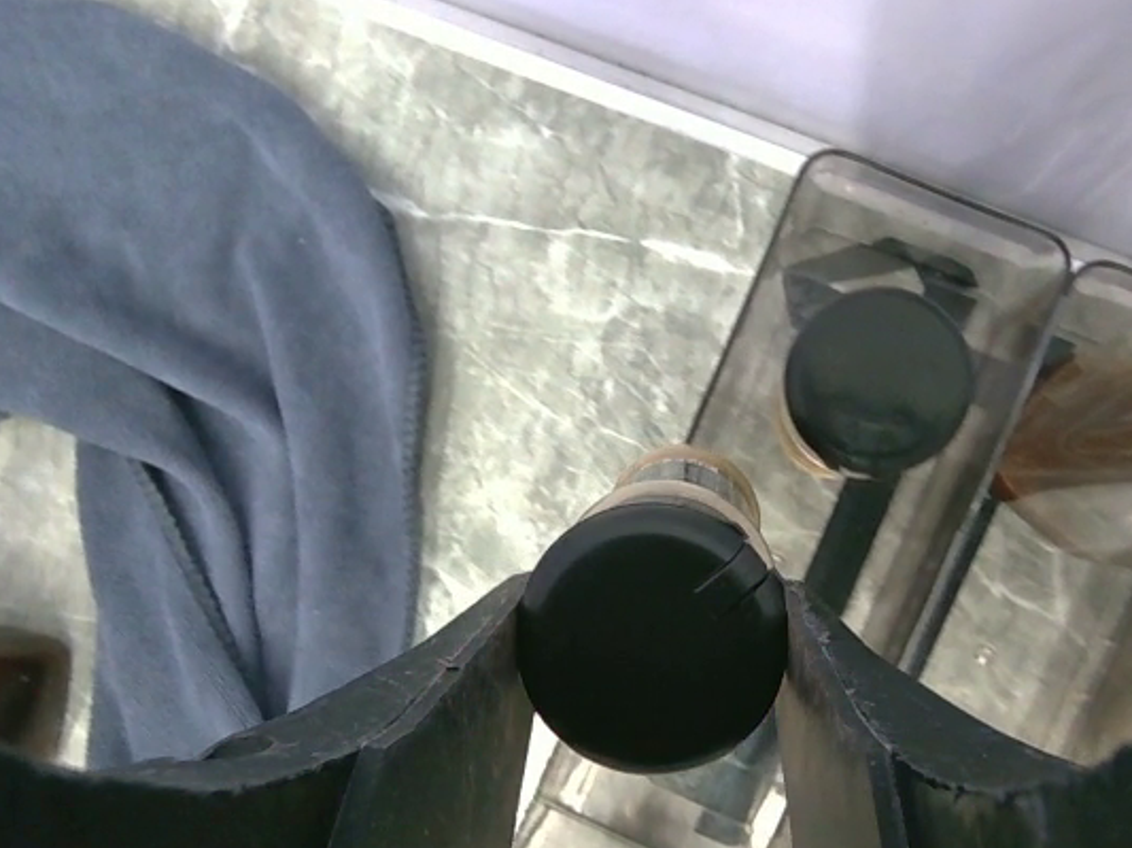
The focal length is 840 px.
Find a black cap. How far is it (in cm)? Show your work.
Pixel: (653, 613)
Edge pixels: (653, 502), (653, 772)
Span in pixels = 772 - 502 = 270 px
Real span ≈ 4.1 cm
Depth = focal length * real span / span in pixels = 840 * 4.1 / 270 = 12.8 cm
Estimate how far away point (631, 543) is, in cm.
12.1
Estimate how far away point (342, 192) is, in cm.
27.8
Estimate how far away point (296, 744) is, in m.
0.075
